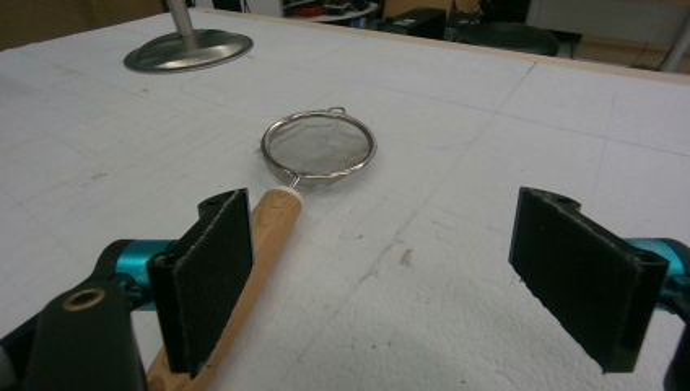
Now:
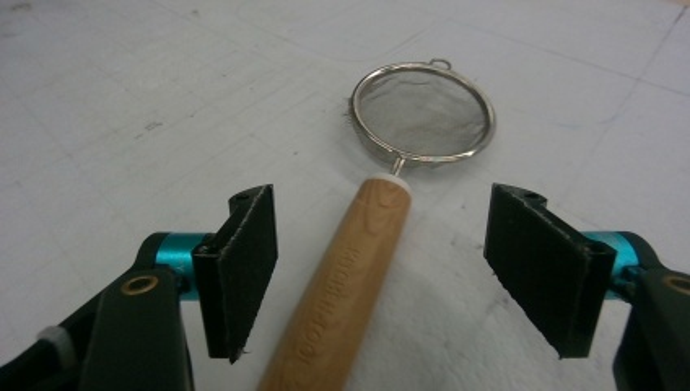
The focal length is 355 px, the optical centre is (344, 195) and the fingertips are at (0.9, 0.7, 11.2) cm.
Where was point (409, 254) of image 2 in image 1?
[303, 248]
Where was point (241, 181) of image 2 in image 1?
[172, 209]
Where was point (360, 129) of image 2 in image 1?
[268, 160]
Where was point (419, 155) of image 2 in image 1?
[313, 175]
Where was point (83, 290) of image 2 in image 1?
[22, 304]
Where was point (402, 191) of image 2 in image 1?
[292, 197]
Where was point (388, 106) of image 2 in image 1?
[296, 145]
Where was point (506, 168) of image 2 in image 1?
[388, 181]
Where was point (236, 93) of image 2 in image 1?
[174, 147]
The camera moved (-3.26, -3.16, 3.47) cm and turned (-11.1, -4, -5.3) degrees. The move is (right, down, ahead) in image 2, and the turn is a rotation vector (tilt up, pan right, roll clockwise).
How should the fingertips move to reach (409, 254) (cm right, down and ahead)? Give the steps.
In image 1: (303, 248)
Lens distortion: small
With the camera's turn undone = (303, 248) rotated by (11.1, 4, 5.3) degrees = (327, 176)
Shift in x = 327 - 409 = -82 px
Pixels from centre = 327 - 344 = -17 px
Depth = (focal length · move right - pixels from centre · move ahead) / shift = (355 · (-3.26) - (-17) · 3.47) / (-82) = (-1157.3 - (-58.99)) / (-82) = -1098.31 / (-82) = 13.4 cm
Right of the camera = (x - centre x) · depth / focal length = (409 - 344) · 13.4 / 355 = 2.5 cm
Down from the camera = (y - centre y) · depth / focal length = (254 - 195) · 13.4 / 355 = 2.2 cm
From the fingertips = (right, down, depth) - fingertips = (2.5, 2.2, 13.4) - (0.9, 0.7, 11.2) = (1.6, 1.5, 2.2) cm
Between the fingers? no
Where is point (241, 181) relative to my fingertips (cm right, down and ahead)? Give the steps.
In image 1: (172, 209)
Lens distortion: small
With the camera's turn undone = (172, 209) rotated by (11.1, 4, 5.3) degrees = (202, 126)
Shift in y = 126 - 181 = -55 px
Pixels from centre = 126 - 195 = -69 px
Depth = (focal length · move down - pixels from centre · move ahead) / shift = (355 · (-3.16) - (-69) · 3.47) / (-55) = (-1121.8 - (-239.43)) / (-55) = -882.37 / (-55) = 16.0 cm
Right of the camera = (x - centre x) · depth / focal length = (241 - 344) · 16.0 / 355 = -4.6 cm
Down from the camera = (y - centre y) · depth / focal length = (181 - 195) · 16.0 / 355 = -0.6 cm
From the fingertips = (right, down, depth) - fingertips = (-4.6, -0.6, 16.0) - (0.9, 0.7, 11.2) = (-5.5, -1.3, 4.8) cm
Between the fingers? no
